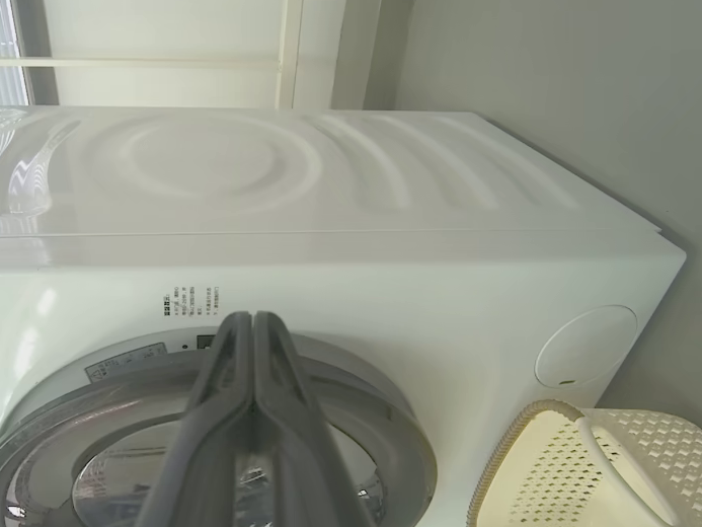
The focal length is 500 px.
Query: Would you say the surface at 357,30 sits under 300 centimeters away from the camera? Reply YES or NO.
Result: YES
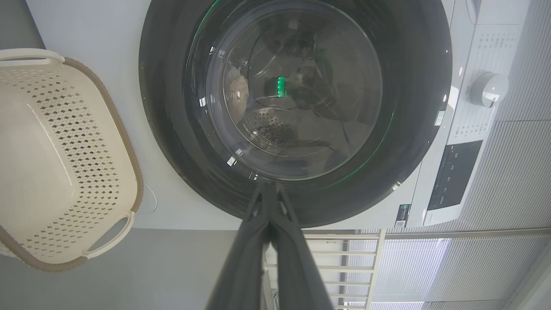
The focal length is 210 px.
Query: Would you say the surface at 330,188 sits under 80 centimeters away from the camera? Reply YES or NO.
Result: YES
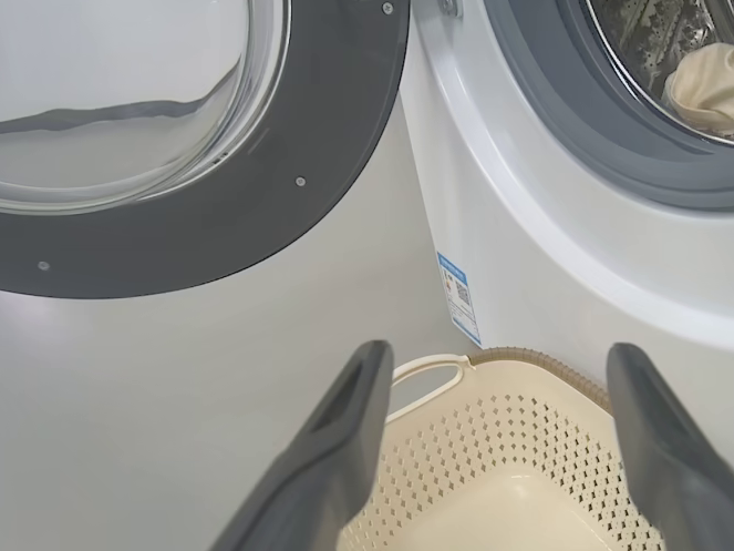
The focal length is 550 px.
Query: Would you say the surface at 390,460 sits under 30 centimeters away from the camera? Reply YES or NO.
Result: NO
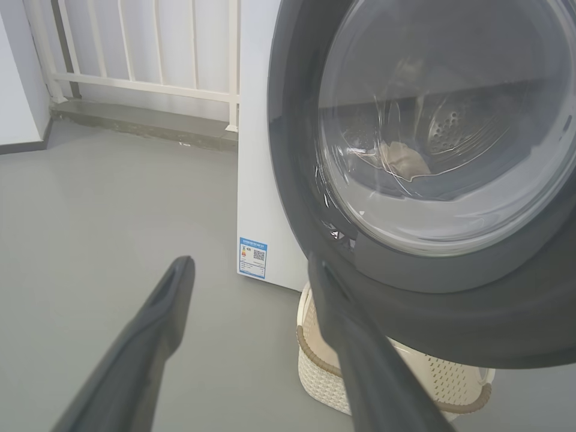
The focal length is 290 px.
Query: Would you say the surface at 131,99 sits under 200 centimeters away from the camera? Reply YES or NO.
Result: YES
